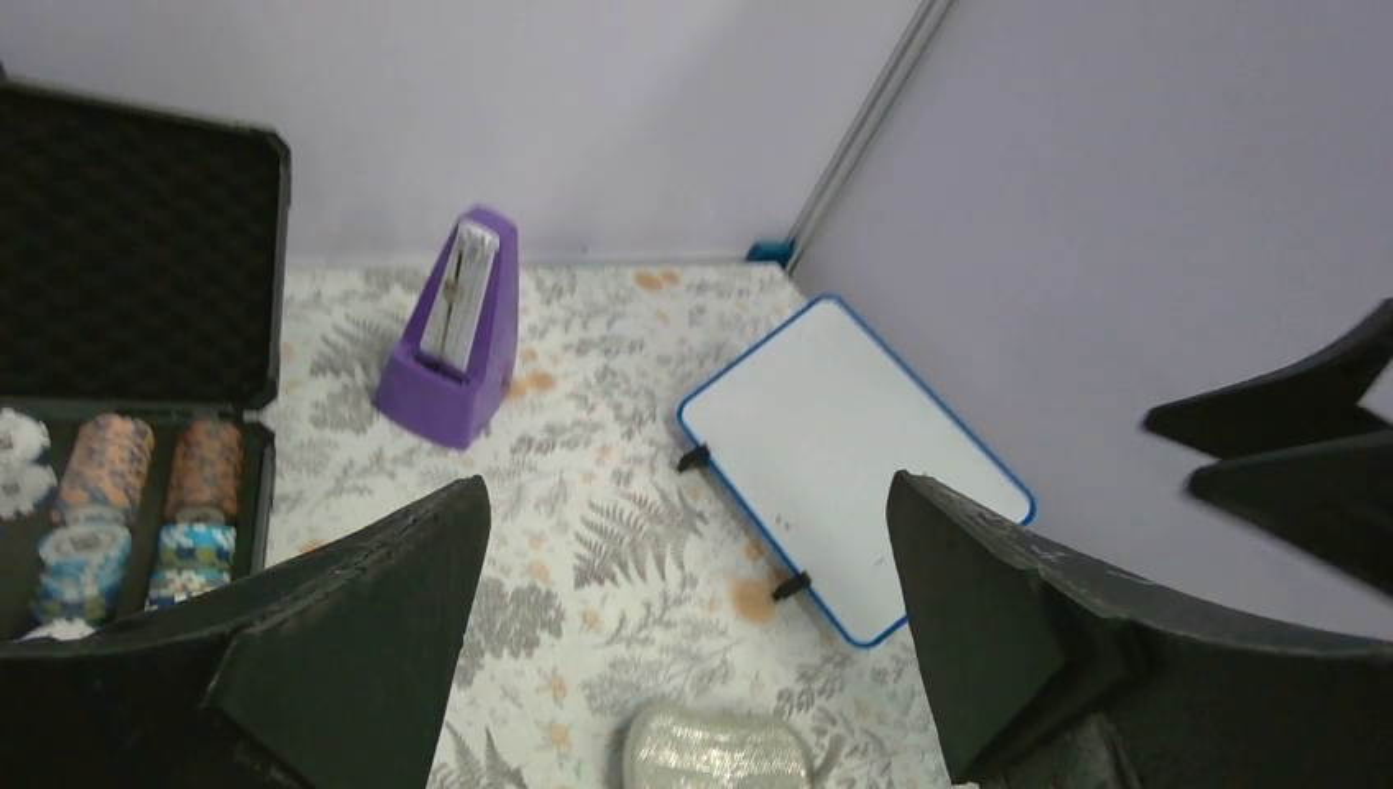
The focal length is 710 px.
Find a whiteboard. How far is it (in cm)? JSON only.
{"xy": [815, 418], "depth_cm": 68.6}
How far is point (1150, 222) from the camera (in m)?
0.74
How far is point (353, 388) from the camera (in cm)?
62.4
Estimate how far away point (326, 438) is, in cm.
57.9
